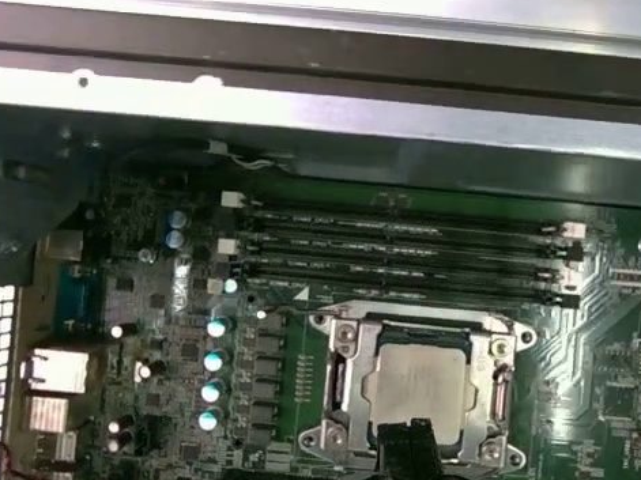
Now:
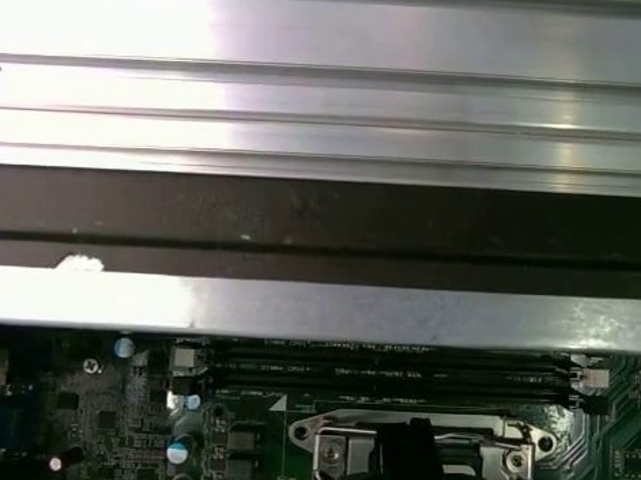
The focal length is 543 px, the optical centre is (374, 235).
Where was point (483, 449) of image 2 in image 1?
[473, 336]
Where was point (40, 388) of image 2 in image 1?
[102, 272]
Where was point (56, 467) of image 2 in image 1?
[117, 334]
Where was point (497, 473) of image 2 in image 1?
[483, 357]
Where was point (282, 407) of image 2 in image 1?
[305, 297]
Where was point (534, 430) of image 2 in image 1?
[517, 324]
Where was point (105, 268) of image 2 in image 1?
[223, 84]
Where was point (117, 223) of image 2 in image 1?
[231, 54]
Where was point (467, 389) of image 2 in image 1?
[462, 288]
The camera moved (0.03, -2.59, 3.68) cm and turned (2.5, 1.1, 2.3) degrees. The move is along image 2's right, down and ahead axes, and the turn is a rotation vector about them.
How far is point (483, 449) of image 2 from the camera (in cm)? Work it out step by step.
Match in image 1: (473, 336)
Lens distortion: small
Corrected for the turn = (473, 336) rotated by (-2.5, -1.1, -2.3) degrees = (468, 356)
Shift in y = 356 − 449 = -93 px
Pixels from centre = 356 − 235 = 121 px
Depth = (focal length × move down − pixels from centre × move ahead) / shift = (543 × (-2.59) − 121 × 3.68) / (-93) = (-1406.37 − 445.28) / (-93) = -1851.65 / (-93) = 19.9 cm
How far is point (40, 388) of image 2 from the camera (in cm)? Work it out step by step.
Match in image 1: (102, 272)
Lens distortion: small
Corrected for the turn = (102, 272) rotated by (-2.5, -1.1, -2.3) degrees = (90, 308)
Shift in y = 308 − 388 = -80 px
Pixels from centre = 308 − 235 = 73 px
Depth = (focal length × move down − pixels from centre × move ahead) / shift = (543 × (-2.59) − 73 × 3.68) / (-80) = (-1406.37 − 268.64) / (-80) = -1675.01 / (-80) = 20.9 cm
